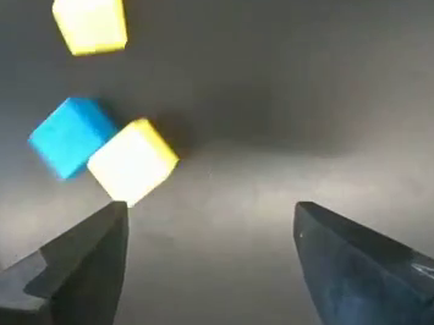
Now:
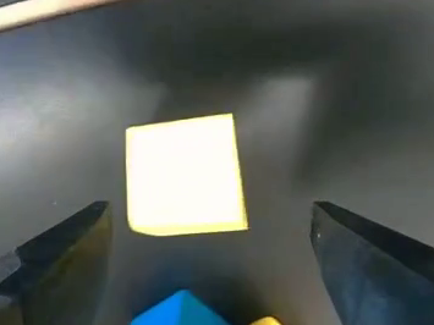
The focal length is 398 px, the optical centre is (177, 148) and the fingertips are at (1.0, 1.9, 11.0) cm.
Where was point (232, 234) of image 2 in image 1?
[114, 52]
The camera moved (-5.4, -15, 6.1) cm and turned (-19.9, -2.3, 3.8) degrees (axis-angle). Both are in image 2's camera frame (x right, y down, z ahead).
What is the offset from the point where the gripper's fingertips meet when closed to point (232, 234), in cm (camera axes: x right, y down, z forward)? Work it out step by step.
In image 1: (114, 52)
Lens distortion: small
Without the rotation = (114, 52) rotated by (19.9, 2.3, -3.8) degrees = (109, -109)
Parallax in y = -109 − 234 = -343 px
Pixels from centre = -109 − 148 = -257 px
Depth = (focal length × move down − pixels from centre × move ahead) ÷ parallax = (398 × (-15) − (-257) × 6.1) ÷ (-343) = (-5970 − (-1567.7)) ÷ (-343) = -4402.3 ÷ (-343) = 12.8 cm
Right of the camera = (x − centre x) × depth ÷ focal length = (232 − 177) × 12.8 ÷ 398 = 1.8 cm
Down from the camera = (y − centre y) × depth ÷ focal length = (234 − 148) × 12.8 ÷ 398 = 2.8 cm
Offset = (right, down, depth) − fingertips = (1.8, 2.8, 12.8) − (1.0, 1.9, 11.0) = (0.8, 0.9, 1.8) cm
Between the fingers? maybe
